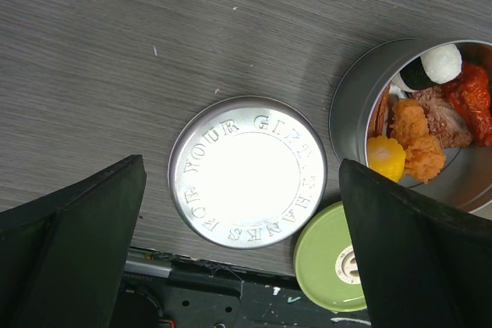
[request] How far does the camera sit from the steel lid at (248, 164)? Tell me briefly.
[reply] 268 mm or so.
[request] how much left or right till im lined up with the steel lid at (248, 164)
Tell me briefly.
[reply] Approximately 4 mm right.
